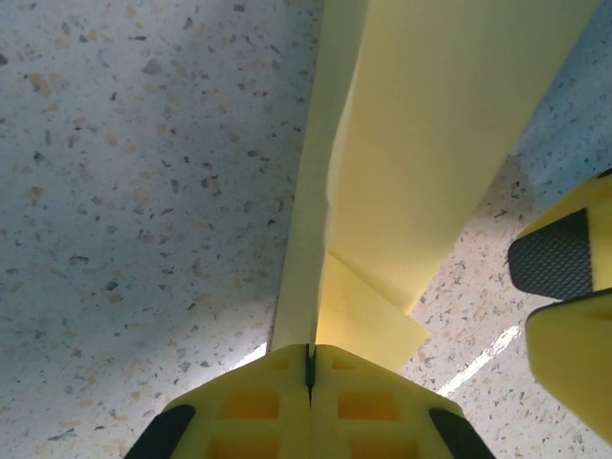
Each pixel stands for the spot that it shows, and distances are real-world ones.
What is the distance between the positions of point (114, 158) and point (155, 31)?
3.4cm

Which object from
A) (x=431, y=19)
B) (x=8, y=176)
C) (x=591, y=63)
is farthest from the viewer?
(x=591, y=63)

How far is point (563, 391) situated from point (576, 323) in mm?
14

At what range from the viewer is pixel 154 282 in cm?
10.3

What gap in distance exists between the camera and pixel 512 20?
0.117m

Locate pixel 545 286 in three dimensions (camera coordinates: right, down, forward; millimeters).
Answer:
(68, 16, 105)

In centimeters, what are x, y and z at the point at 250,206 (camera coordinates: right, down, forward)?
(-1.6, -0.7, 10.7)

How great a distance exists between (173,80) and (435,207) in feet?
0.290

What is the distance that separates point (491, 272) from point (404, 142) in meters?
0.060

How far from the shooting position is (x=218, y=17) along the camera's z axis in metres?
0.096

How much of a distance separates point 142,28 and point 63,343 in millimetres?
85

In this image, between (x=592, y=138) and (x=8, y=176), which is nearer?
(x=8, y=176)

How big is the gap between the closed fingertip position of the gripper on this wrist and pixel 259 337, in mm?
27

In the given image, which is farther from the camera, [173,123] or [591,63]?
[591,63]

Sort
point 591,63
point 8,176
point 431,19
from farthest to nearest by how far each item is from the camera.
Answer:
point 591,63 > point 431,19 > point 8,176

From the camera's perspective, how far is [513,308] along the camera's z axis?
0.142 m

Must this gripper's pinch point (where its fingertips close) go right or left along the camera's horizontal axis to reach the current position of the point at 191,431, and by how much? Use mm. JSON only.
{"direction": "left", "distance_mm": 18}

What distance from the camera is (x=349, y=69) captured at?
10.6 cm

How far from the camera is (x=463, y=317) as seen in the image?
136 millimetres

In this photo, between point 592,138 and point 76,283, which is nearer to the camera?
point 76,283

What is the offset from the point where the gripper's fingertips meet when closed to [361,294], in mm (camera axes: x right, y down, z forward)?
(17, -13, 29)

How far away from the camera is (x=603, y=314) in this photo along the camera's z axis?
0.207 ft

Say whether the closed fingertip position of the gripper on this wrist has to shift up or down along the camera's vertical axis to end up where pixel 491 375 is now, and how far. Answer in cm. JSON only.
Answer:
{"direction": "down", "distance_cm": 2.3}

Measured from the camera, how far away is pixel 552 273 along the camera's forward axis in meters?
0.103

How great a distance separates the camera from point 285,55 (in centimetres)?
10.2

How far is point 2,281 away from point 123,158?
43 millimetres

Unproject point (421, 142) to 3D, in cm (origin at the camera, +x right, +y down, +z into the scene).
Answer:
(3.7, -2.8, 11.8)
